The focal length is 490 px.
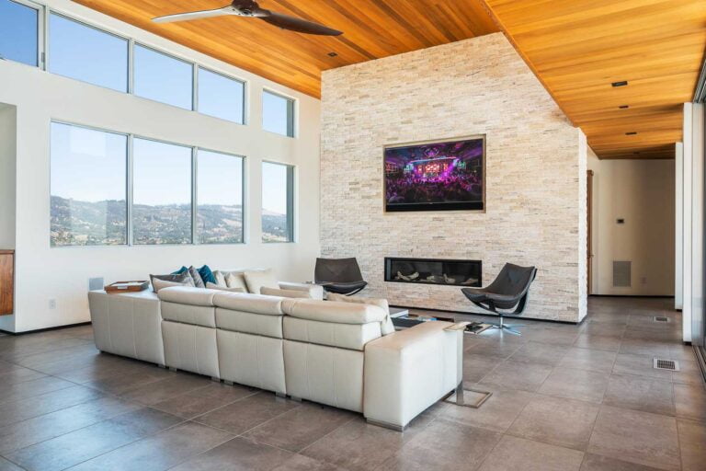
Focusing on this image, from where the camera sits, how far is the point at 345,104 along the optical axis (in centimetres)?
888

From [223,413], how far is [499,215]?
525 centimetres

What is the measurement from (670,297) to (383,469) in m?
9.44

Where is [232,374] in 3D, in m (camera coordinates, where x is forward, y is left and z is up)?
(3.96, 0.98, -1.13)

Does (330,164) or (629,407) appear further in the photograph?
(330,164)

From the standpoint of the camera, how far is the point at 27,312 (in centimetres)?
598

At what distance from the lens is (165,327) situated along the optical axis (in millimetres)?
4402

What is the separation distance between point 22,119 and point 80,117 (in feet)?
2.35

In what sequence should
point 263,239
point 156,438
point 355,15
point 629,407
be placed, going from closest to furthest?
point 156,438, point 629,407, point 355,15, point 263,239

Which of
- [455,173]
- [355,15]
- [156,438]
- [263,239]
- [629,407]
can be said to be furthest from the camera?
[263,239]

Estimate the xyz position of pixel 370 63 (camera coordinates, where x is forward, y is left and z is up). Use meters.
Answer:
(8.55, -0.30, 2.99)

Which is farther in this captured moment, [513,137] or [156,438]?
[513,137]

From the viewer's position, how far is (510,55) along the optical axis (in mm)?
7188

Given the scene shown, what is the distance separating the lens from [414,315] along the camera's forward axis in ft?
18.0

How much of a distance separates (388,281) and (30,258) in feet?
16.9

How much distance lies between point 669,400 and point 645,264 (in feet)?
23.5

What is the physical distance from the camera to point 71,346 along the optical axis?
17.5 ft

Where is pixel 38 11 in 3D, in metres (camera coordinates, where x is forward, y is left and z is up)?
(6.03, 3.88, 2.76)

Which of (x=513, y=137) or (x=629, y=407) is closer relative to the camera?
(x=629, y=407)

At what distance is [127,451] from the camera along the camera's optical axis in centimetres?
279

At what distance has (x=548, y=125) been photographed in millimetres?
6953

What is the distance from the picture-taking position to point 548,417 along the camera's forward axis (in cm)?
335

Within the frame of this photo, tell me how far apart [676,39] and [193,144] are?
6622 millimetres
